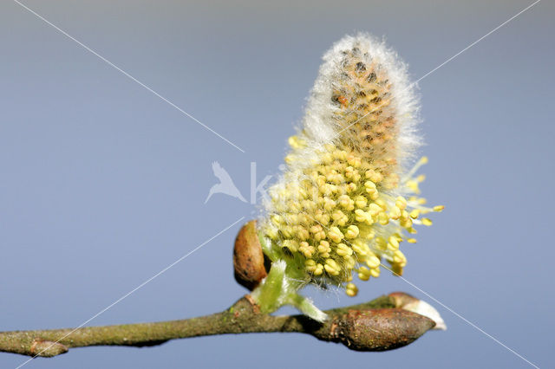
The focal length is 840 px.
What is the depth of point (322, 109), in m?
0.09
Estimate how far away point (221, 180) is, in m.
0.11
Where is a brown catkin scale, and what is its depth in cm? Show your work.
Pixel: (383, 325)
Edge pixels: (337, 332), (434, 325)
Span in pixels = √((434 - 337)² + (332 - 325)²) = 97 px
Physical span ≈ 1.0 cm
Depth = focal length × physical span / span in pixels = 840 × 1.0 / 97 = 8.7 cm
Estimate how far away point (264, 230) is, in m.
0.09
